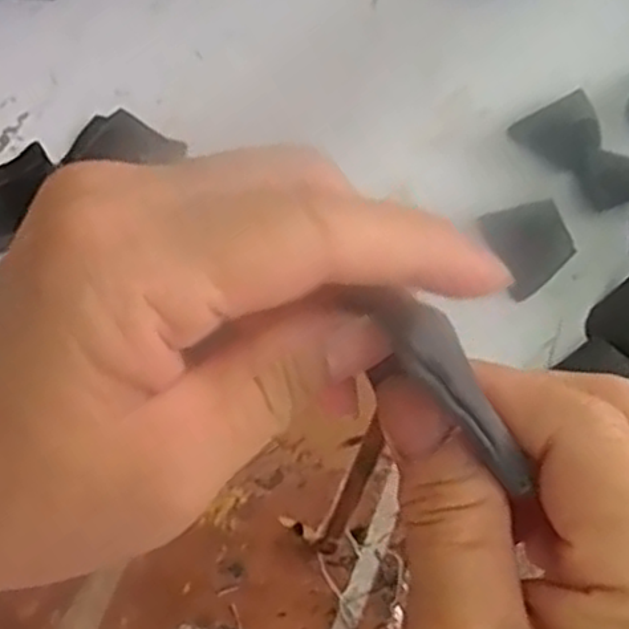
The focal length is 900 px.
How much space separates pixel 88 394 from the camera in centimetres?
14.4

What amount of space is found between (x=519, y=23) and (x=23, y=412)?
420 millimetres

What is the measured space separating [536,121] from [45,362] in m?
0.374

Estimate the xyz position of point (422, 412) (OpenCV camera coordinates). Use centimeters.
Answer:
(2.1, 1.9, 17.7)

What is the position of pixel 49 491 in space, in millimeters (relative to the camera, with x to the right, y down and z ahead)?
(-45, 30, 147)

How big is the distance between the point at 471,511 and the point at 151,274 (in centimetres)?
7.7

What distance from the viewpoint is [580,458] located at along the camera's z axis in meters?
0.161

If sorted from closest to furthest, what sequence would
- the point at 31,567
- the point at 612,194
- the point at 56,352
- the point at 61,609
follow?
the point at 56,352
the point at 31,567
the point at 61,609
the point at 612,194

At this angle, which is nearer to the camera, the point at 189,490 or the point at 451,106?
the point at 189,490

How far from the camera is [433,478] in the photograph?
0.567 feet

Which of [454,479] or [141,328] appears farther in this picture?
[454,479]

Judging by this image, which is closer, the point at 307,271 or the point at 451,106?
the point at 307,271

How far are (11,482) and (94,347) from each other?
2.8 centimetres

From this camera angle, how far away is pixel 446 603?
16.2cm

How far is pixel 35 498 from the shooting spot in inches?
5.83

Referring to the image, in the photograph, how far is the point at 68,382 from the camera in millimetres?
142

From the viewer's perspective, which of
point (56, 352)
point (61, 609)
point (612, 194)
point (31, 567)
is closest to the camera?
point (56, 352)

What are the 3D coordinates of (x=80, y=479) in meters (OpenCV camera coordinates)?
(-0.039, 0.028, 0.146)

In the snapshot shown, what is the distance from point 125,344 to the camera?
14.2cm

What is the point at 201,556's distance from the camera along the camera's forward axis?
1.199 feet

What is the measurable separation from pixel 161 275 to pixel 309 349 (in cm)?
4.0

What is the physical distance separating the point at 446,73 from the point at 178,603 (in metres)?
0.299

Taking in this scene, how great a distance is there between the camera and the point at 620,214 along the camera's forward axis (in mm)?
451
